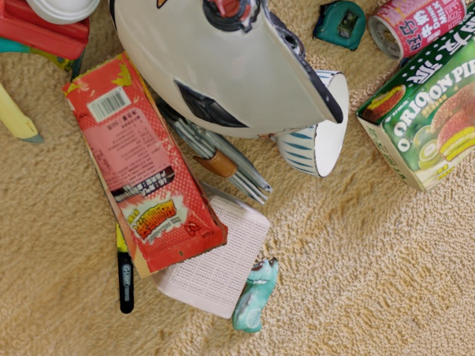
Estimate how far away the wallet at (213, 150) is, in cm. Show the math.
Edges: (155, 101), (267, 196)
True size ≈ 15.1 cm
Size in pixels = sqrt((267 - 155)^2 + (196 - 101)^2) = 147 px
Focal length ≈ 720 px
Distance from the camera = focal length * true size / size in pixels = 720 * 15.1 / 147 = 74.0 cm
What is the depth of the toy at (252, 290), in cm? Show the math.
Edges: (267, 259), (243, 331)
True size ≈ 8.7 cm
Size in pixels = sqrt((267 - 243)^2 + (331 - 259)^2) = 76 px
Distance from the camera = focal length * true size / size in pixels = 720 * 8.7 / 76 = 82.4 cm
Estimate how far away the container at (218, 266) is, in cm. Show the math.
Edges: (237, 198), (188, 304)
True size ≈ 12.5 cm
Size in pixels = sqrt((237 - 188)^2 + (304 - 198)^2) = 117 px
Distance from the camera = focal length * true size / size in pixels = 720 * 12.5 / 117 = 76.9 cm
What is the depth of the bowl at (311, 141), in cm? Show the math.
Edges: (343, 75), (289, 164)
True size ≈ 11.4 cm
Size in pixels = sqrt((343 - 289)^2 + (164 - 75)^2) = 104 px
Distance from the camera = focal length * true size / size in pixels = 720 * 11.4 / 104 = 78.9 cm
